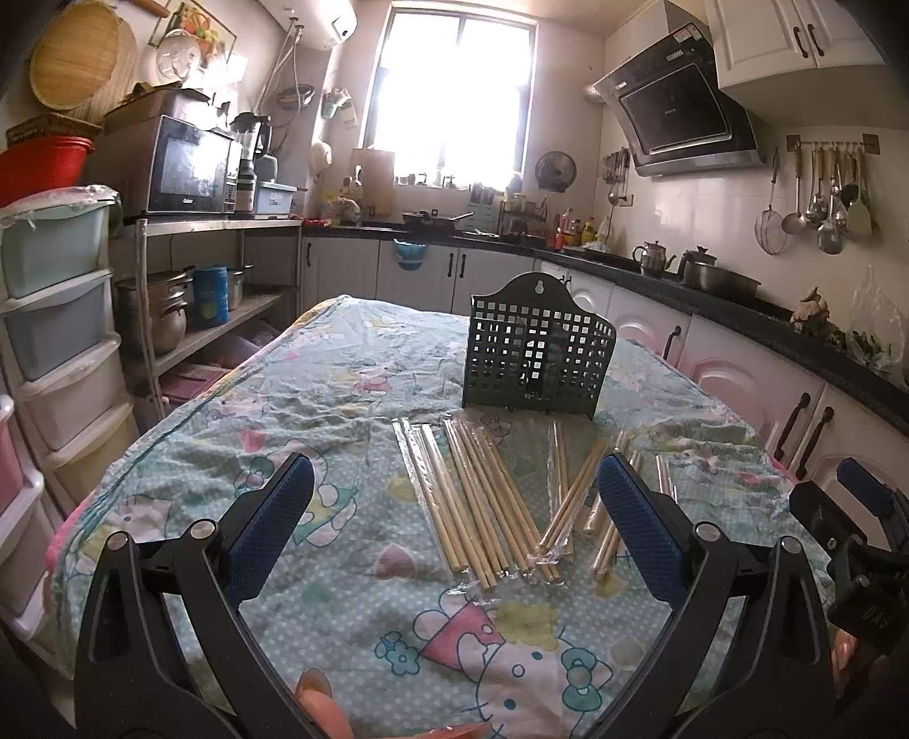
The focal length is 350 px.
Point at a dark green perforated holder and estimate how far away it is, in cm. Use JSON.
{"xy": [537, 358], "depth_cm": 40.9}
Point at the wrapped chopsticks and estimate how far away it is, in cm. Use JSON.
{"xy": [483, 501], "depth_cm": 26.6}
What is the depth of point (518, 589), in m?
0.19
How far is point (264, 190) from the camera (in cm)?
122.4
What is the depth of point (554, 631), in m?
0.16
